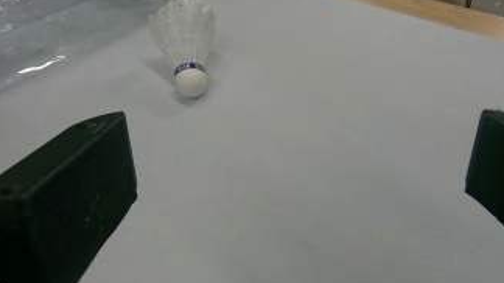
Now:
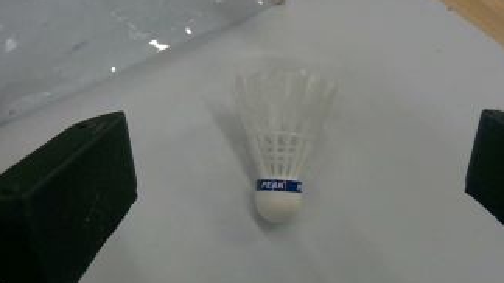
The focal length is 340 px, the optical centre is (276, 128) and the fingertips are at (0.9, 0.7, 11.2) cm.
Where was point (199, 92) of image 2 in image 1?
[131, 54]
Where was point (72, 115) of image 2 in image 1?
[43, 84]
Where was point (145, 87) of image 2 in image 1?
[93, 59]
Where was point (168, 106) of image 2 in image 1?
[111, 65]
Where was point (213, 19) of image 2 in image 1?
[134, 20]
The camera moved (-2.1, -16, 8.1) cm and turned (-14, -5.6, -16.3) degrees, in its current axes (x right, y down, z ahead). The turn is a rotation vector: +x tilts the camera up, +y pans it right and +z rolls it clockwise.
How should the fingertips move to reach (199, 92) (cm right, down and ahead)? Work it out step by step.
Same point in image 1: (131, 54)
Lens distortion: small
Corrected for the turn = (131, 54) rotated by (14, 5.6, 16.3) degrees = (196, -72)
Disparity in y = -72 − 92 = -164 px
Pixels from centre = -72 − 128 = -200 px
Depth = (focal length × move down − pixels from centre × move ahead) ÷ disparity = (340 × (-16) − (-200) × 8.1) ÷ (-164) = (-5440 − (-1620)) ÷ (-164) = -3820 ÷ (-164) = 23.3 cm
Right of the camera = (x − centre x) × depth ÷ focal length = (199 − 276) × 23.3 ÷ 340 = -5.3 cm
Down from the camera = (y − centre y) × depth ÷ focal length = (92 − 128) × 23.3 ÷ 340 = -2.5 cm
Offset = (right, down, depth) − fingertips = (-5.3, -2.5, 23.3) − (0.9, 0.7, 11.2) = (-6.2, -3.2, 12.1) cm
Between the fingers? no
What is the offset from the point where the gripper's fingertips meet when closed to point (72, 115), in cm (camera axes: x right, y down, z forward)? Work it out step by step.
Same point in image 1: (43, 84)
Lens distortion: small
Corrected for the turn = (43, 84) rotated by (14, 5.6, 16.3) degrees = (105, -61)
Disparity in y = -61 − 115 = -176 px
Pixels from centre = -61 − 128 = -189 px
Depth = (focal length × move down − pixels from centre × move ahead) ÷ disparity = (340 × (-16) − (-189) × 8.1) ÷ (-176) = (-5440 − (-1530.9)) ÷ (-176) = -3909.1 ÷ (-176) = 22.2 cm
Right of the camera ≈ -13.5 cm
Down from the camera ≈ -0.9 cm
Offset = (right, down, depth) − fingertips = (-13.5, -0.9, 22.2) − (0.9, 0.7, 11.2) = (-14.4, -1.6, 11.0) cm
Between the fingers? no
